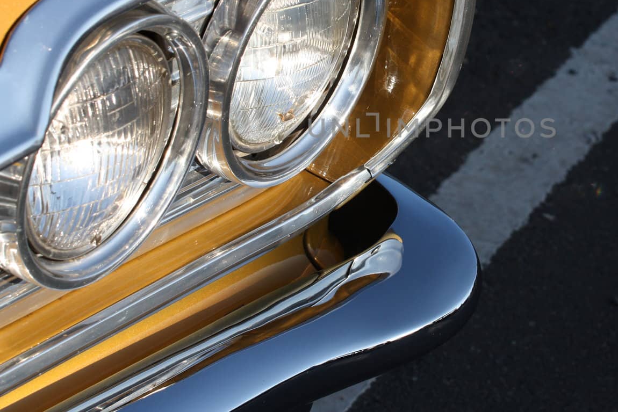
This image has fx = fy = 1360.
Prompt: How long is the headlight lens at pixel column 99, row 150 in actual size?
Response: About 133 millimetres.

Prompt: i need the depth for the headlight lens at pixel column 99, row 150
Response: It's 759 millimetres away.

